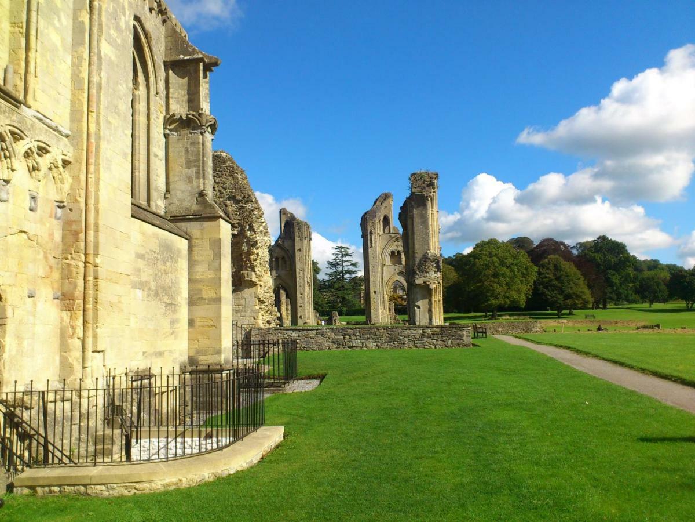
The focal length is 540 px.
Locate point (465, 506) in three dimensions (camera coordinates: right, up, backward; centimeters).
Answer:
(112, -232, -509)

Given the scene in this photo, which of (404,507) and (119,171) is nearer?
(404,507)

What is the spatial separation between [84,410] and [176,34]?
8.80 metres

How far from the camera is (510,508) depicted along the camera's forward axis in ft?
16.4

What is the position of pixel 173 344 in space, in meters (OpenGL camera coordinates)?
(-3.33, -1.59, -10.27)

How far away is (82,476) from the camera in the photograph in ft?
17.6

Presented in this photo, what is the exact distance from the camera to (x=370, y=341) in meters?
23.8

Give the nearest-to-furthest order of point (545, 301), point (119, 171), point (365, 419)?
point (119, 171)
point (365, 419)
point (545, 301)

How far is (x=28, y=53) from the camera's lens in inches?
256

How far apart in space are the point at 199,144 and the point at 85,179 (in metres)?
4.88

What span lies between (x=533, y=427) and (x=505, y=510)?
346cm

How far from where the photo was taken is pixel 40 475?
534 cm

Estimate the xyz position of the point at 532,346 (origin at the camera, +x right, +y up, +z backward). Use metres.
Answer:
(8.08, -3.73, -23.45)

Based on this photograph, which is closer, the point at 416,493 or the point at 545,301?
the point at 416,493

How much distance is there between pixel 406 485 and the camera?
5.72m

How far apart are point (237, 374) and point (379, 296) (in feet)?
127

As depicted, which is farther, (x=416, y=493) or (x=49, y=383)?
(x=49, y=383)

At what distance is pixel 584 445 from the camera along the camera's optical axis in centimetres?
710

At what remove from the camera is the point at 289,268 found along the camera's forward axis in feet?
160

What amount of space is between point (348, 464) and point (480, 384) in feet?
20.5

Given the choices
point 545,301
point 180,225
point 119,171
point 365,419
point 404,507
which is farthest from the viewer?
point 545,301

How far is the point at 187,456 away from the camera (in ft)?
20.4

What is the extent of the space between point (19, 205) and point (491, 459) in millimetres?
6323
